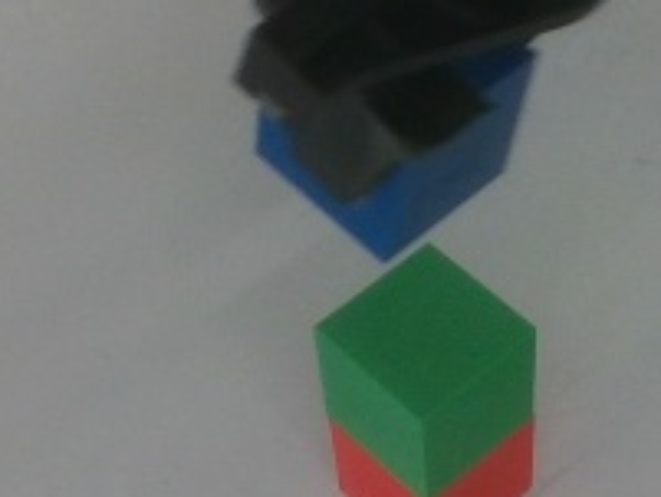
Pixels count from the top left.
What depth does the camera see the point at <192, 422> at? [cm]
58.8 centimetres
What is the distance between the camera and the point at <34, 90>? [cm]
72.4 centimetres
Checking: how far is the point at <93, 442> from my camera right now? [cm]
58.6 centimetres
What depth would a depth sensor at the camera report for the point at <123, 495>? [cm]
56.9 centimetres
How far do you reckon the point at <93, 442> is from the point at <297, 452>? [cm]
8.0 centimetres
